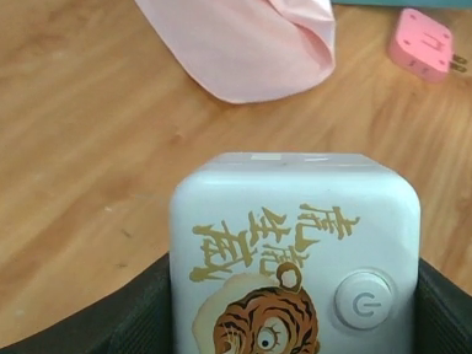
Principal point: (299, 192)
Question: Camera-frame coordinates of the pink plug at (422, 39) (x forward, y right, z down), in m?
Answer: (0.464, 0.107, -0.133)

